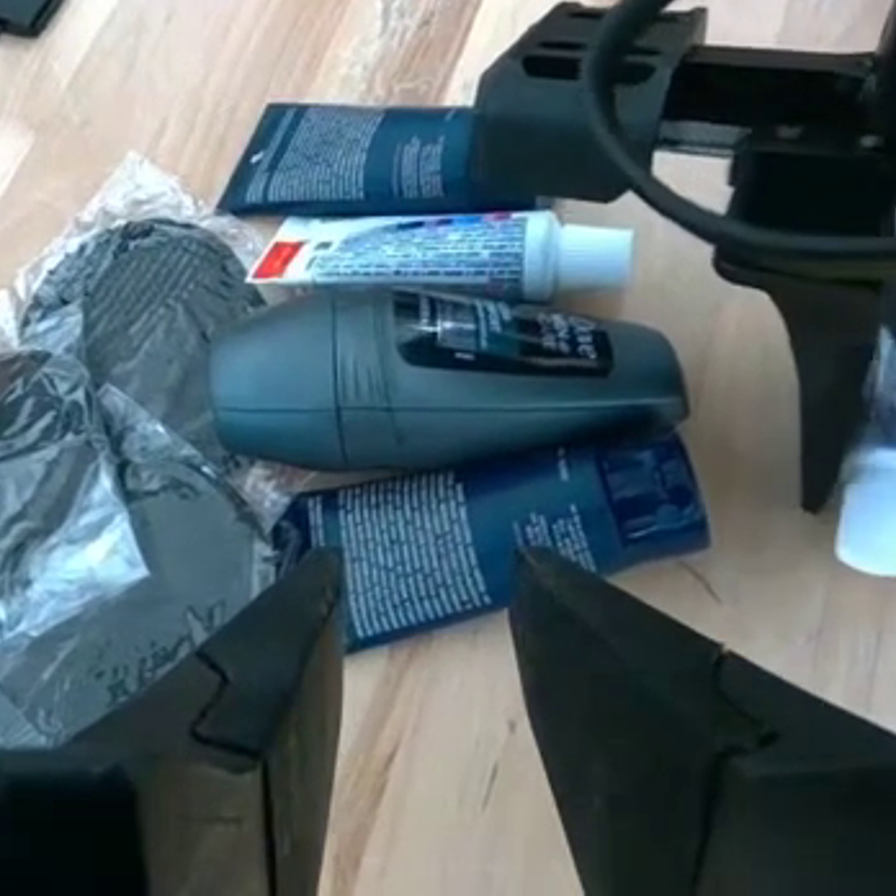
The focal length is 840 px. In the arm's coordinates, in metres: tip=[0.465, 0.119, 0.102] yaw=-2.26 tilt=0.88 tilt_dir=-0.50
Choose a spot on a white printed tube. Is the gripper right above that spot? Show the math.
White printed tube: at (441, 248)
Going straight down, the gripper lands at: (480, 710)
Gap right in the picture ≈ -0.001 m
Gap up in the picture ≈ 0.112 m
Picture right, in the arm's axes = (cos(yaw), sin(yaw)) = (cos(-2.26), sin(-2.26)) = (-0.636, -0.772)
Picture up, in the arm's axes = (-sin(yaw), cos(yaw)) = (0.772, -0.636)
Move = gap right * picture right + gap up * picture up = -0.001 * (-0.636, -0.772) + 0.112 * (0.772, -0.636) = (0.087, -0.070) m
Goal = tip + move = (0.465, 0.119) + (0.087, -0.070) = (0.552, 0.049) m
Length of the move = sqrt(0.087^2 + (-0.070)^2) = 0.112 m
Lined up (within 0.02 m)? 0.112 >= 0.02, so no
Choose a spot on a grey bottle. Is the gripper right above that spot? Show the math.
Grey bottle: at (431, 387)
Going straight down, the gripper lands at: (480, 710)
Gap right in the picture ≈ -0.003 m
Gap up in the picture ≈ 0.062 m
Picture right, in the arm's axes = (cos(yaw), sin(yaw)) = (cos(-2.26), sin(-2.26)) = (-0.636, -0.772)
Picture up, in the arm's axes = (-sin(yaw), cos(yaw)) = (0.772, -0.636)
Move = gap right * picture right + gap up * picture up = -0.003 * (-0.636, -0.772) + 0.062 * (0.772, -0.636) = (0.050, -0.037) m
Goal = tip + move = (0.465, 0.119) + (0.050, -0.037) = (0.515, 0.082) m
Length of the move = sqrt(0.050^2 + (-0.037)^2) = 0.062 m
Lined up (within 0.02 m)? 0.062 >= 0.02, so no
